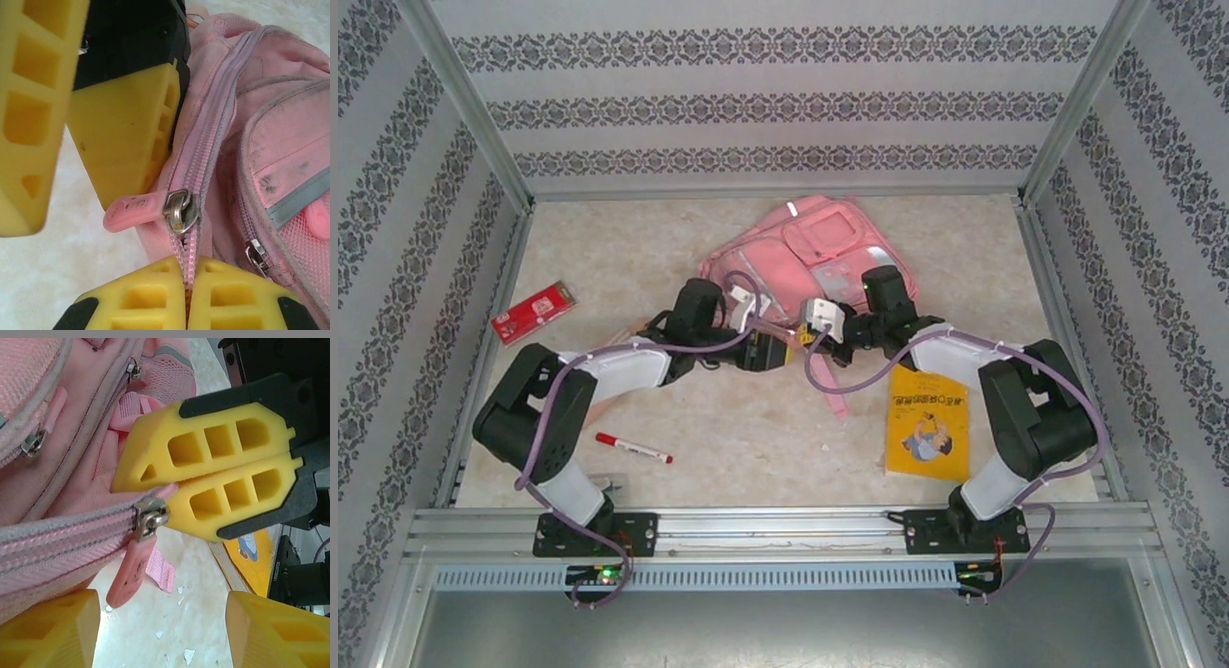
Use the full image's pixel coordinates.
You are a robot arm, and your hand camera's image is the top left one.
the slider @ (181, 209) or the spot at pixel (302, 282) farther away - the spot at pixel (302, 282)
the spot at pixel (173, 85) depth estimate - 11.1 centimetres
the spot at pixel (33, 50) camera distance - 5.3 centimetres
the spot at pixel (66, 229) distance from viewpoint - 19.2 centimetres
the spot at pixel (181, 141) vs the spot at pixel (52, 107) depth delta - 4.7 centimetres
